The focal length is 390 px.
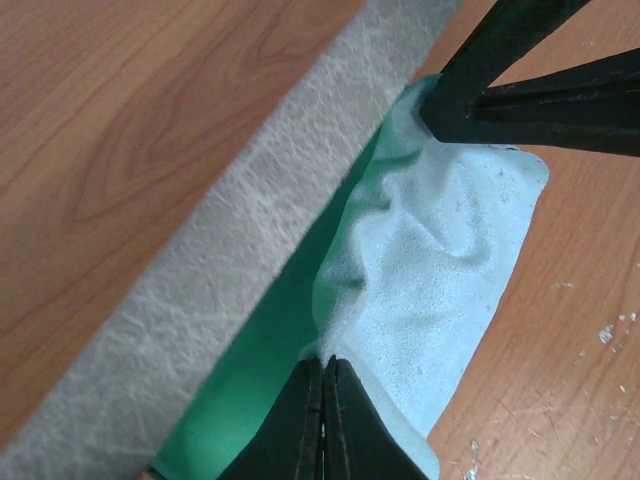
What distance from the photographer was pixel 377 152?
135mm

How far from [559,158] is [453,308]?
0.10 metres

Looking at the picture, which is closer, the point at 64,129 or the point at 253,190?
the point at 253,190

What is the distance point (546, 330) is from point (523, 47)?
11.2 cm

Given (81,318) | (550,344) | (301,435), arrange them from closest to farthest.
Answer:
(301,435) → (81,318) → (550,344)

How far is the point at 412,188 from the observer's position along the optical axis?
5.17 inches

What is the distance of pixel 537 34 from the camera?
0.09m

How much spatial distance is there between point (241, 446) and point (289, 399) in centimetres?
7.0

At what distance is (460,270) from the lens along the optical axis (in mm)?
134

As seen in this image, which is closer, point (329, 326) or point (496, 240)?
point (329, 326)

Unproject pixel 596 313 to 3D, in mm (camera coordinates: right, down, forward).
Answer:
(117, 30, 161)

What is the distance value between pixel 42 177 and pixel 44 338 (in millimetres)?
58

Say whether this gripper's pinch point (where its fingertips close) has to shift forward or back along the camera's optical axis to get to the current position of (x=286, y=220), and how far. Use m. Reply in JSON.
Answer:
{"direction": "forward", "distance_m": 0.024}

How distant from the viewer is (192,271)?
11.2cm

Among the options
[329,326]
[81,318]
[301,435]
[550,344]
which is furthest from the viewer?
[550,344]

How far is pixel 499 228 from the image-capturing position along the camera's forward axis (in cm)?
13.9

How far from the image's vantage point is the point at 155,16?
0.552 feet

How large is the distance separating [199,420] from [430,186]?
0.11m

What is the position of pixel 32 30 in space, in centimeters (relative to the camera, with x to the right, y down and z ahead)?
(-11.5, -8.5, 15.7)

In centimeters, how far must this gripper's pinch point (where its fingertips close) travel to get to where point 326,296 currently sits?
2.7

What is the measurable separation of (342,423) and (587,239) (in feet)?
0.53

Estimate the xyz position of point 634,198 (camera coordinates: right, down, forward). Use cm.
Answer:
(14.9, -2.0, 18.2)

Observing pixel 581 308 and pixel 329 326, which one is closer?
pixel 329 326

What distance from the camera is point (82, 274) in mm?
134

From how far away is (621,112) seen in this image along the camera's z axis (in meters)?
0.10

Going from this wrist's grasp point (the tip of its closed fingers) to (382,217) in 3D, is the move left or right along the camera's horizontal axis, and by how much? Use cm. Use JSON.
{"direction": "right", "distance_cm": 2.0}

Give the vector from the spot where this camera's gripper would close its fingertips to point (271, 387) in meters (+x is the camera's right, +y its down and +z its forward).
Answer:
(-0.017, 0.014, 0.037)
